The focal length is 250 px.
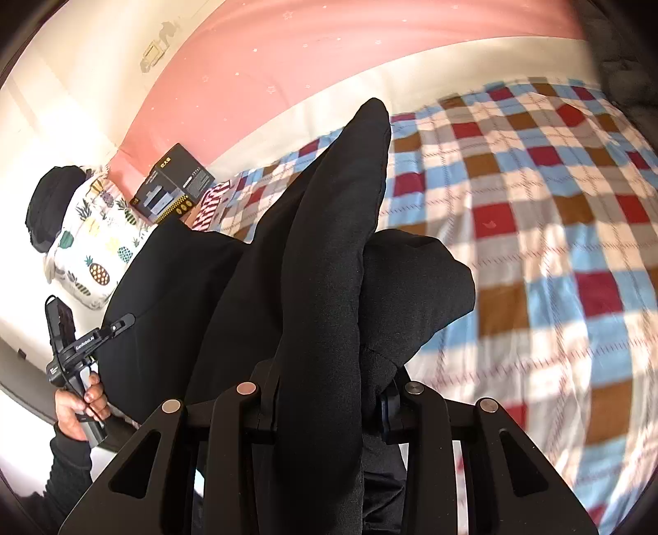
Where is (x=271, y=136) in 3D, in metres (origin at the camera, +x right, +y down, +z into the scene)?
(-0.191, -0.486, 0.761)

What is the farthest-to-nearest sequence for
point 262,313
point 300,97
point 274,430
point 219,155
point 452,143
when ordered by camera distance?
point 219,155 > point 300,97 > point 452,143 > point 262,313 > point 274,430

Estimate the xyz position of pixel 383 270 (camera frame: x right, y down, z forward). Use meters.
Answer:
(0.026, -0.003, 0.115)

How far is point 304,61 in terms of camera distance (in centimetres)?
52.1

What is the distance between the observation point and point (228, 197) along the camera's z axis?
2.759ft

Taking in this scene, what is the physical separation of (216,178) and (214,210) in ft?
0.747

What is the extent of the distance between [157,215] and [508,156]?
52.35 inches

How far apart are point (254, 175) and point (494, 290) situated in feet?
2.686

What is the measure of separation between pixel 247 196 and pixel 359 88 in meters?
0.483

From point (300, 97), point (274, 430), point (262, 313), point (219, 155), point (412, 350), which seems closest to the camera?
point (274, 430)

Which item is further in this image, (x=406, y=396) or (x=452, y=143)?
(x=452, y=143)

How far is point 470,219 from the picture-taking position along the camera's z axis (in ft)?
1.111

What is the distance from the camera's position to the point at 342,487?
0.205ft

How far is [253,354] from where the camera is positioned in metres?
0.144

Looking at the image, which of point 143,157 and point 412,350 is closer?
point 412,350

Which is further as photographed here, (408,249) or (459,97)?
(459,97)

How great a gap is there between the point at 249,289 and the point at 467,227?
0.324 m

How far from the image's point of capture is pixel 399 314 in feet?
0.342

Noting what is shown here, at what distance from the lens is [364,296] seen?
11.2cm

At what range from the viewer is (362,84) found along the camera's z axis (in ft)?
1.813

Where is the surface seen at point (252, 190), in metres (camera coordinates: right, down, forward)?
(-0.240, -0.281, 0.758)

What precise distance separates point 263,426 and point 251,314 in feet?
0.312

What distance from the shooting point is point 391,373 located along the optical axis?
92 mm
